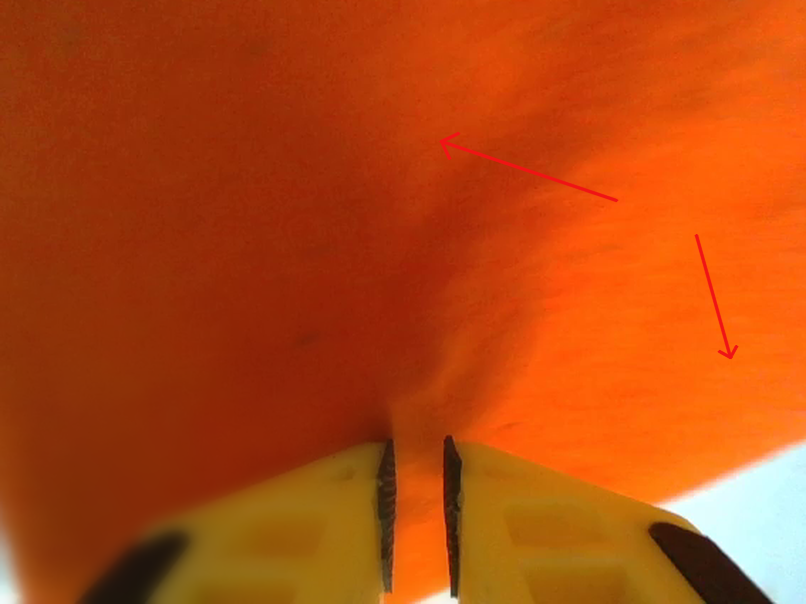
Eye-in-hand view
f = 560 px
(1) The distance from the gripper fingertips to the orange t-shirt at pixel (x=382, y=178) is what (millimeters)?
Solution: 49 millimetres.
